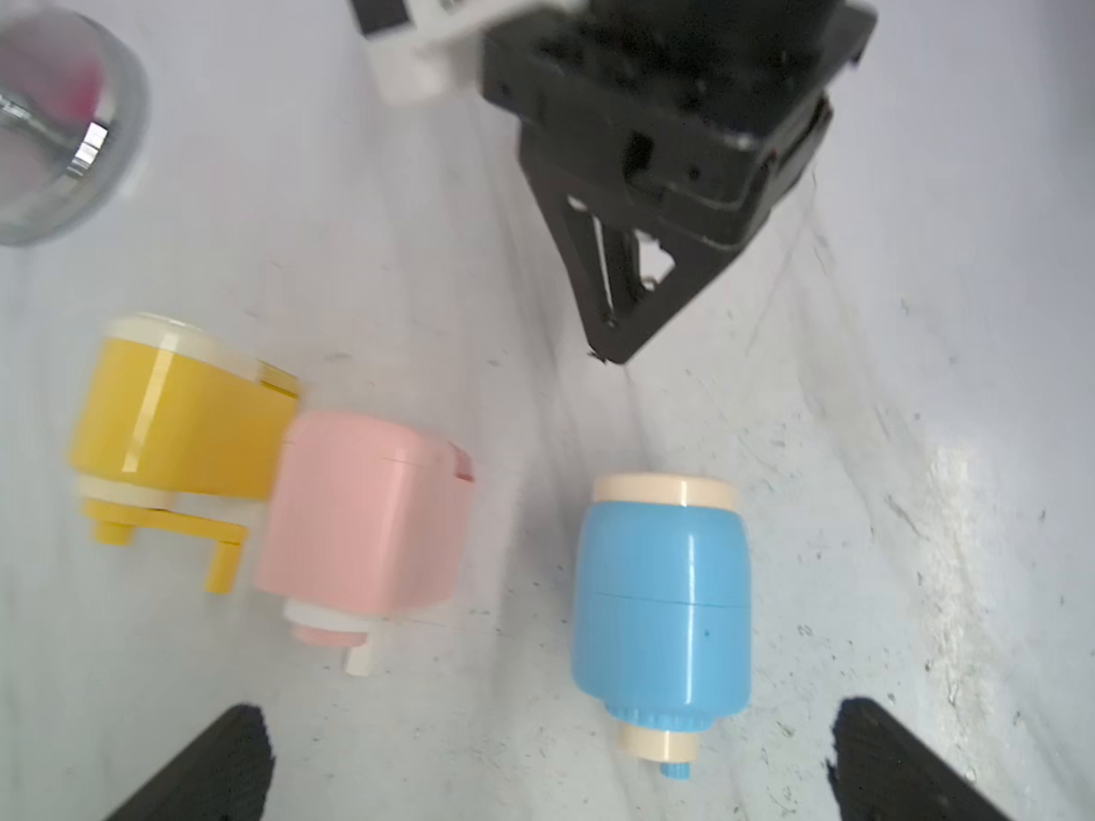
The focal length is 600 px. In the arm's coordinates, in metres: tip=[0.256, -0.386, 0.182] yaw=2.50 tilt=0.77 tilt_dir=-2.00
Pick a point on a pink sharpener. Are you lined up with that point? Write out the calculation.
Pink sharpener: pixel (363, 527)
Where the gripper would land if lowered straight down: (576, 650)
Error right in the image ≈ -0.071 m
Error up in the image ≈ 0.035 m
Image right, in the arm's axes = (cos(yaw), sin(yaw)) = (cos(2.50), sin(2.50)) = (-0.801, 0.598)
Image up, in the arm's axes = (-sin(yaw), cos(yaw)) = (-0.598, -0.801)
Move = error right × image right + error up × image up = -0.071 × (-0.801, 0.598) + 0.035 × (-0.598, -0.801) = (0.036, -0.070) m
New position = tip + move = (0.256, -0.386) + (0.036, -0.070) = (0.292, -0.456) m
Distance to move = √(0.036² + (-0.070)²) = 0.079 m
Lined up (within 0.02 m)? 0.079 ≥ 0.02, so no
